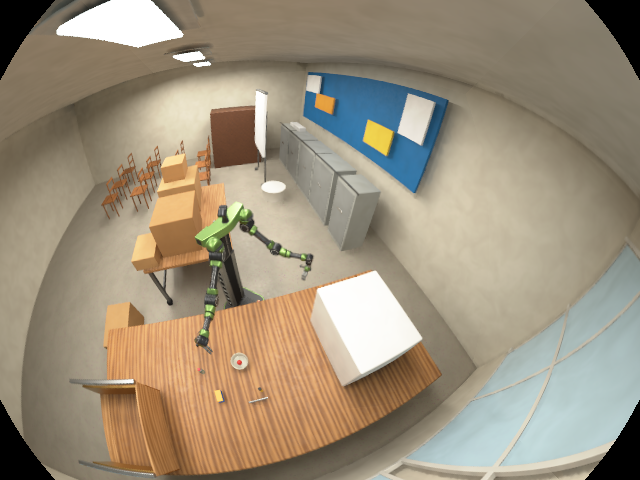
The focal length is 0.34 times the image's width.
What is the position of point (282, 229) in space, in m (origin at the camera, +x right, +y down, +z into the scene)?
(-0.740, -0.207, 4.204)

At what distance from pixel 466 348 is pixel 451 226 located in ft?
6.638

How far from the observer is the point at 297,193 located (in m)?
5.251

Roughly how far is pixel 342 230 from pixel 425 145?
1.969m

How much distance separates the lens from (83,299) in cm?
211.2

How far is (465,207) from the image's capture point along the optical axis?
2.467 m

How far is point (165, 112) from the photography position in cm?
478.2

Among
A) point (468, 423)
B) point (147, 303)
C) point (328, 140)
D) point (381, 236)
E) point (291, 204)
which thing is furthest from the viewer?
point (328, 140)

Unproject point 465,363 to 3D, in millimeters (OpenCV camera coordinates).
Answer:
(2313, 1963, 2477)

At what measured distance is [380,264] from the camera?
3858 millimetres

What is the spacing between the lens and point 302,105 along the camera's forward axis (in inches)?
260.19

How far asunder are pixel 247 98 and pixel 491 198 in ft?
23.575

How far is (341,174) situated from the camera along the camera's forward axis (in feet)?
12.160

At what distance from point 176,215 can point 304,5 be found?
233.3 cm

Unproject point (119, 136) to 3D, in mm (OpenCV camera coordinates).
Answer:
(-6686, -3452, 4341)

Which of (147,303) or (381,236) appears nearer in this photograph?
(147,303)

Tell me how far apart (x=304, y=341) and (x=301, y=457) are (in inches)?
60.47

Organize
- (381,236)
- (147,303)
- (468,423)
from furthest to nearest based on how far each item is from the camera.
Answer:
(381,236)
(147,303)
(468,423)

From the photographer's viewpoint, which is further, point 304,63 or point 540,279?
point 304,63

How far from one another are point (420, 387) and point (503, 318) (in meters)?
1.685

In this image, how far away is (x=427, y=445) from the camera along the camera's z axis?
99.0 centimetres

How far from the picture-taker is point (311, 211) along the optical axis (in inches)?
187.65

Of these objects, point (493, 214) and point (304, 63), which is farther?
point (304, 63)
